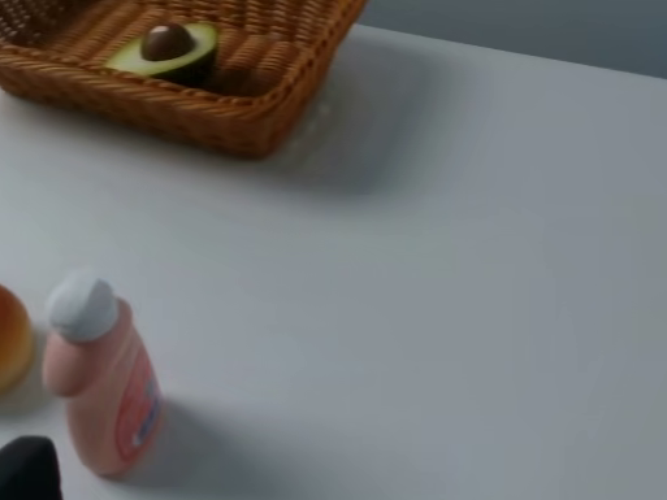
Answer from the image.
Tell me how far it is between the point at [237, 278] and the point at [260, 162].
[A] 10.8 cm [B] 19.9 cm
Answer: A
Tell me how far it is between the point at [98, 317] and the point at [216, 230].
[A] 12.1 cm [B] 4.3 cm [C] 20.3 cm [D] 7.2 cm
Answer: C
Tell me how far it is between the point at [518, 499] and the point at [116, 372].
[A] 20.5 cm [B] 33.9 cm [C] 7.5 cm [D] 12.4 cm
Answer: A
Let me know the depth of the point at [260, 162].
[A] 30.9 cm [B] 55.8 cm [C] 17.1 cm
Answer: B
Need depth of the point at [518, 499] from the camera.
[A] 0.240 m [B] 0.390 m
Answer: B
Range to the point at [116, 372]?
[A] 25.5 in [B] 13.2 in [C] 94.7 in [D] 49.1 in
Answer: B
